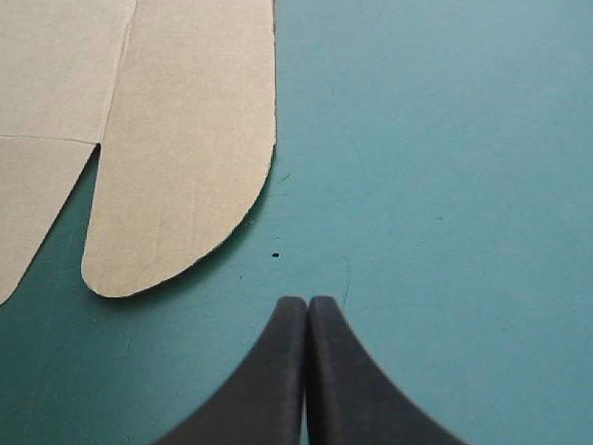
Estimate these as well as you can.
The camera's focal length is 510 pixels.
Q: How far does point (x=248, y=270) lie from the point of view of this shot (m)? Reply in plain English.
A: Point (x=248, y=270) is at a depth of 0.258 m.
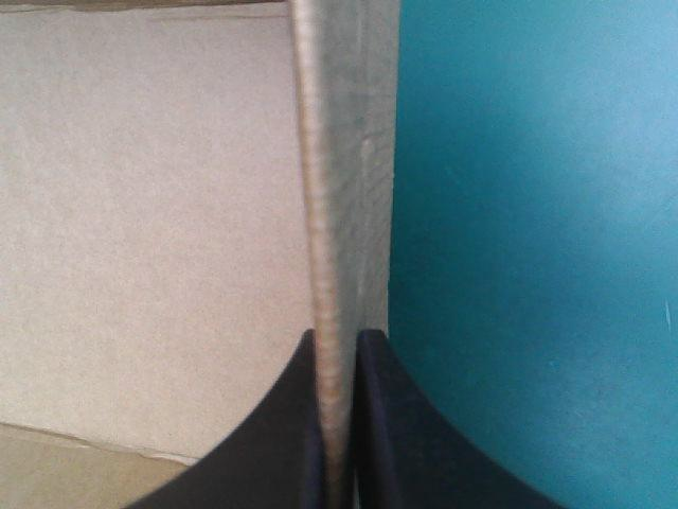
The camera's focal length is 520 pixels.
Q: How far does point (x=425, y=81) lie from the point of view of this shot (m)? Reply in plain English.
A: Point (x=425, y=81) is at a depth of 0.252 m.
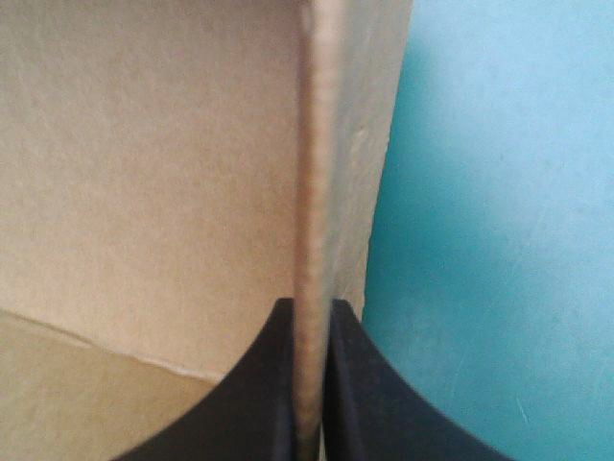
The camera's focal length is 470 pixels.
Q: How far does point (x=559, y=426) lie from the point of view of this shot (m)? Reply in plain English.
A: Point (x=559, y=426) is at a depth of 0.178 m.
